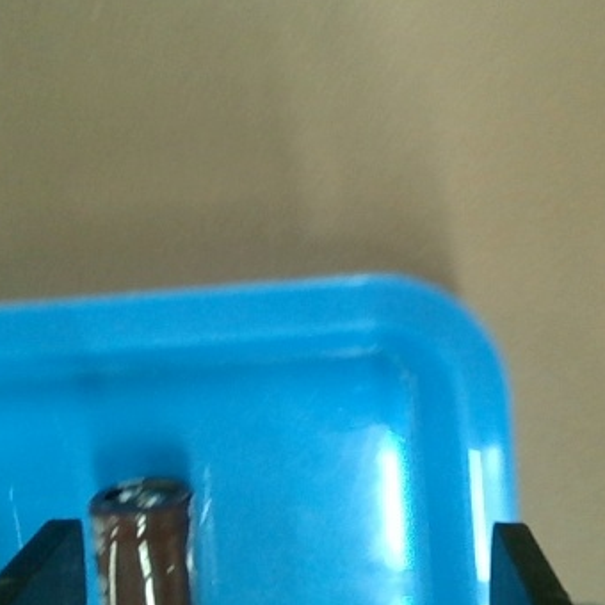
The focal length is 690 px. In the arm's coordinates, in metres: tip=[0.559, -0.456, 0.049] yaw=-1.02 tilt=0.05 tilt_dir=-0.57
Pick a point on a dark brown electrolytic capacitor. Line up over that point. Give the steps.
Dark brown electrolytic capacitor: pixel (141, 518)
Going straight down, the gripper lands at: (291, 487)
Gap right in the picture ~ -0.038 m
Gap up in the picture ~ 0.005 m (measured parallel to the ground, though from here the point appears below the landing spot)
Picture right, in the arm's axes = (cos(yaw), sin(yaw)) = (cos(-1.02), sin(-1.02)) = (0.523, -0.852)
Picture up, in the arm's axes = (-sin(yaw), cos(yaw)) = (0.852, 0.523)
Move = gap right * picture right + gap up * picture up = -0.038 * (0.523, -0.852) + 0.005 * (0.852, 0.523) = (-0.016, 0.035) m
New position = tip + move = (0.559, -0.456) + (-0.016, 0.035) = (0.543, -0.421) m
Distance to move = sqrt((-0.016)**2 + 0.035**2) = 0.038 m
Lined up already (within 0.02 m)? 0.038 >= 0.02, so no
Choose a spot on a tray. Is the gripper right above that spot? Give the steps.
Tray: pixel (331, 411)
Going straight down, the gripper lands at: (291, 487)
Gap right in the picture ~ 0.014 m
Gap up in the picture ~ 0.024 m
Picture right, in the arm's axes = (cos(yaw), sin(yaw)) = (cos(-1.02), sin(-1.02)) = (0.523, -0.852)
Picture up, in the arm's axes = (-sin(yaw), cos(yaw)) = (0.852, 0.523)
Move = gap right * picture right + gap up * picture up = 0.014 * (0.523, -0.852) + 0.024 * (0.852, 0.523) = (0.028, 0.001) m
New position = tip + move = (0.559, -0.456) + (0.028, 0.001) = (0.587, -0.455) m
Distance to move = sqrt(0.028**2 + 0.001**2) = 0.028 m
Lined up (within 0.02 m)? 0.028 >= 0.02, so no
